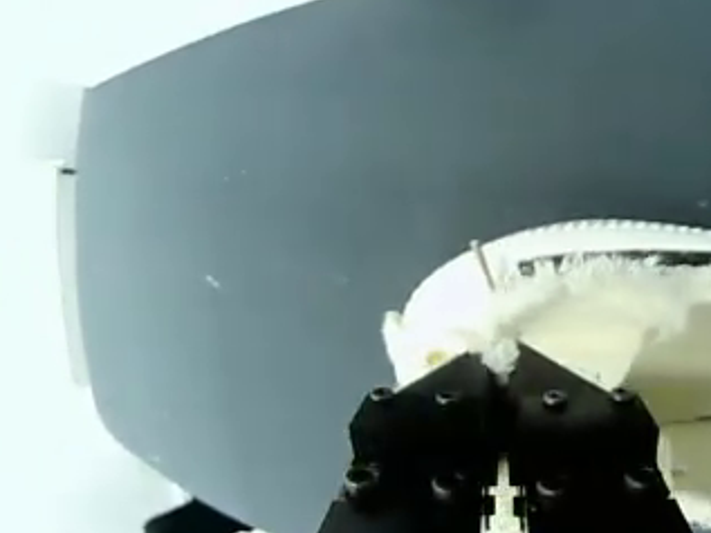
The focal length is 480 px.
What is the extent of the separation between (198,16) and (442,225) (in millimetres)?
212

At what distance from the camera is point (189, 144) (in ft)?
1.08

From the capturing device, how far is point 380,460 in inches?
3.22

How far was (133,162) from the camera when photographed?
0.38m

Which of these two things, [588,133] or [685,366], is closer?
[685,366]

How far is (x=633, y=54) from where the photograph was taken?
171 millimetres

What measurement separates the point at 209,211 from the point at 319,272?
10.3 centimetres

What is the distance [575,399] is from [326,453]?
239 millimetres

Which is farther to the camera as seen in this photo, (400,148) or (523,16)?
(400,148)

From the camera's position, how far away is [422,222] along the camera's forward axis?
0.774ft

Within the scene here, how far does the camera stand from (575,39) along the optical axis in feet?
0.60

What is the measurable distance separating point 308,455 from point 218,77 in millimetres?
260

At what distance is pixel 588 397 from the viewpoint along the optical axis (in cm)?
8.1

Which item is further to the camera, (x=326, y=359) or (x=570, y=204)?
(x=326, y=359)

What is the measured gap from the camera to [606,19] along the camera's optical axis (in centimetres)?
17.4

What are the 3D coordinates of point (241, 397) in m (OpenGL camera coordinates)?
(-0.086, -0.095, -0.328)

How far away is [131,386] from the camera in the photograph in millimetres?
424

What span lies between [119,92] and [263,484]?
35.1cm

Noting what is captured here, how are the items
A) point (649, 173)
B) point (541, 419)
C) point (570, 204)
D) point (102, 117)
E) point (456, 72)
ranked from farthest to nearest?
point (102, 117) > point (456, 72) > point (570, 204) > point (649, 173) > point (541, 419)

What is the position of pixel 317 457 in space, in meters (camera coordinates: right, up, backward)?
(-0.032, -0.126, -0.298)

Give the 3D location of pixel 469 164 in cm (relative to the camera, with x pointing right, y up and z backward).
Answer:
(5.5, 4.9, -21.9)

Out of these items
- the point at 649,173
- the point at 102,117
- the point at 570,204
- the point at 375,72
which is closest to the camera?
the point at 649,173
